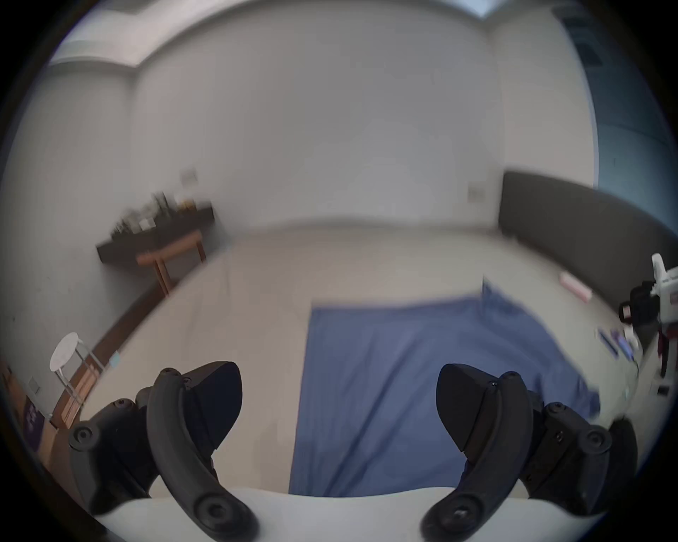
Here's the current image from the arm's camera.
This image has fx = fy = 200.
The actual distance between the spot at [262, 251] and the spot at [465, 269] is close to 99.8 cm.
The spot at [443, 157] sits deeper in the scene than the spot at [293, 415], by 84.0 cm.
Comparing the spot at [465, 269] with the spot at [240, 118], the object at greater depth is the spot at [240, 118].
The spot at [502, 256] lies at roughly 92.4 cm from the camera.
